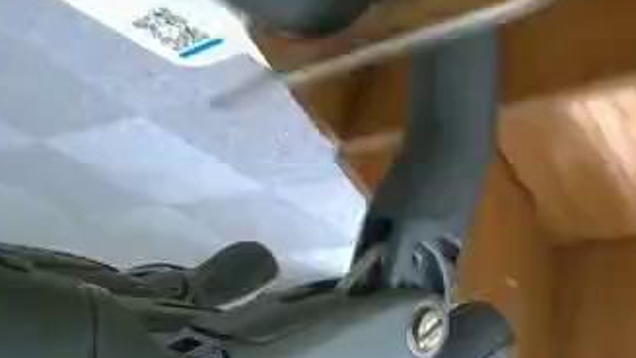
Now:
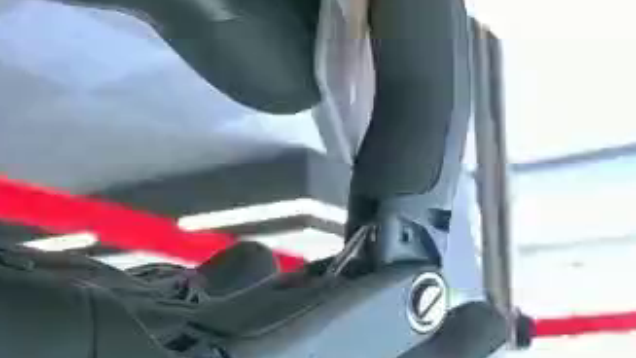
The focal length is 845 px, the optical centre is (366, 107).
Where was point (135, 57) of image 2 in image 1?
[220, 181]
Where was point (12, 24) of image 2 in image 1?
[108, 136]
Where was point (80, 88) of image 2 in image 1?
[162, 202]
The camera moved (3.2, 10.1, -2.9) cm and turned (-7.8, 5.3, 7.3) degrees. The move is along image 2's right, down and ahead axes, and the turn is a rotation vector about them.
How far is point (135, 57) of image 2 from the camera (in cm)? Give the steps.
Match in image 1: (220, 181)
Lens distortion: small
Corrected for the turn = (220, 181) rotated by (7.8, -5.3, -7.3) degrees = (142, 90)
Shift in y = 90 - 57 = 33 px
Pixels from centre = 90 - 107 = -17 px
Depth = (focal length × move down - pixels from centre × move ahead) / shift = (845 × 10.1 - (-17) × (-2.9)) / 33 = (8534.5 - 49.3) / 33 = 8485.2 / 33 = 257.1 cm
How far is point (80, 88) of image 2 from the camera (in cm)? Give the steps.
Match in image 1: (162, 202)
Lens distortion: small
Corrected for the turn = (162, 202) rotated by (7.8, -5.3, -7.3) degrees = (86, 118)
Shift in y = 118 - 88 = 30 px
Pixels from centre = 118 - 107 = 11 px
Depth = (focal length × move down - pixels from centre × move ahead) / shift = (845 × 10.1 - 11 × (-2.9)) / 30 = (8534.5 - (-31.9)) / 30 = 8566.4 / 30 = 285.5 cm
